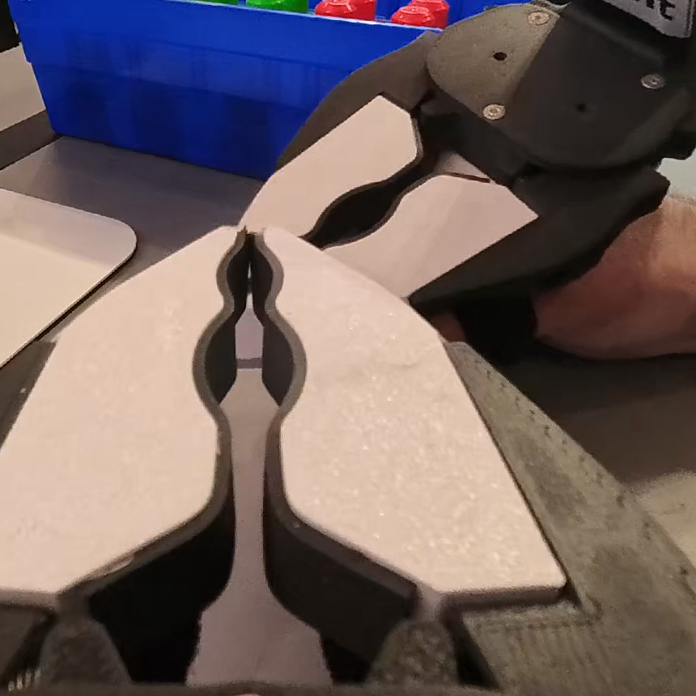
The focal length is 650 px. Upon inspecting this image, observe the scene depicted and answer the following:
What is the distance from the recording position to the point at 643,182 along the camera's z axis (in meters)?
0.175

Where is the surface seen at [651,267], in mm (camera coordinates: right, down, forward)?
(95, -29, 230)

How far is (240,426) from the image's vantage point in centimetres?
23.9

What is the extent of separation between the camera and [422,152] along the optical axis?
0.201 metres

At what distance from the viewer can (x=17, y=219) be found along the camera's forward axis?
12.91 inches

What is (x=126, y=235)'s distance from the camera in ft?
1.060

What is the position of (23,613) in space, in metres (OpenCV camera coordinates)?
(-0.031, 0.024, 0.060)

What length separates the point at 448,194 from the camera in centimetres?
17.4

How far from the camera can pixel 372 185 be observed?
0.584ft

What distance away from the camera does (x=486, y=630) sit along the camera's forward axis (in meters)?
0.066

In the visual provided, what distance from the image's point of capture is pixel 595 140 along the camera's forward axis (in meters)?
0.175

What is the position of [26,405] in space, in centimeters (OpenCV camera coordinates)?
(-4.2, 0.7, 7.9)
